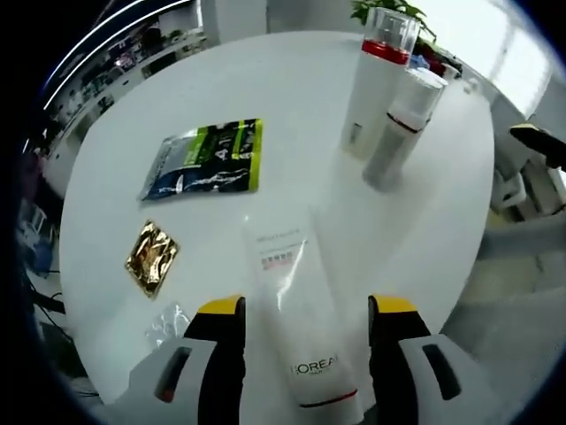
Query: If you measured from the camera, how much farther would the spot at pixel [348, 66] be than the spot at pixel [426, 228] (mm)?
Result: 188
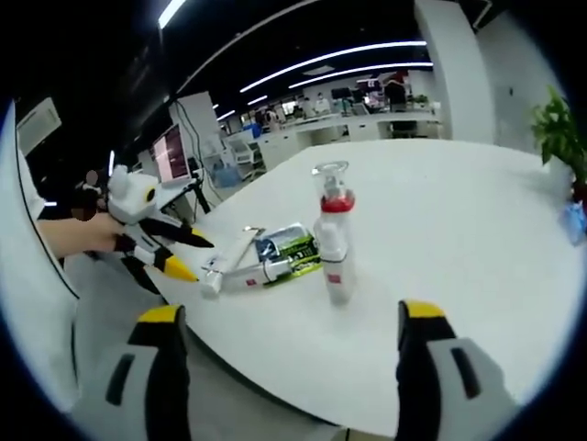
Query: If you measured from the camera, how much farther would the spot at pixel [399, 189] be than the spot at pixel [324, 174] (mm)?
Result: 236
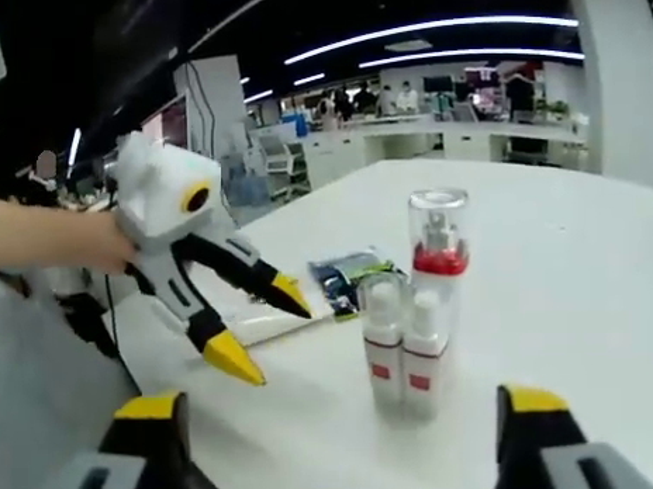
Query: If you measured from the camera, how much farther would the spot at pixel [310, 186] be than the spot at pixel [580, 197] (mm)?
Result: 3104
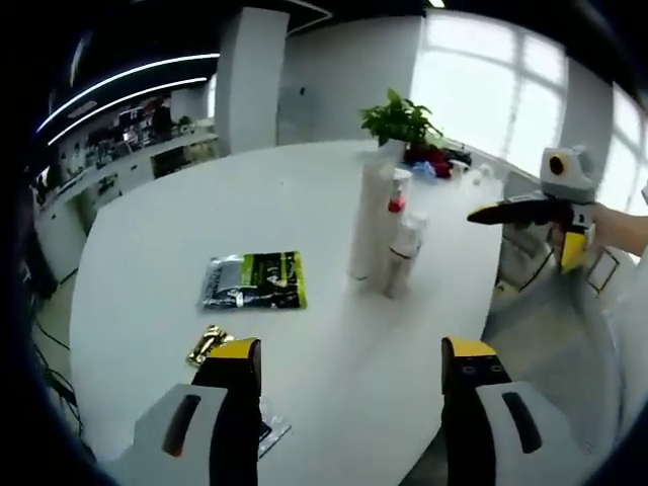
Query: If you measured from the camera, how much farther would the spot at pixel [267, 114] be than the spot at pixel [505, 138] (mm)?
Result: 869
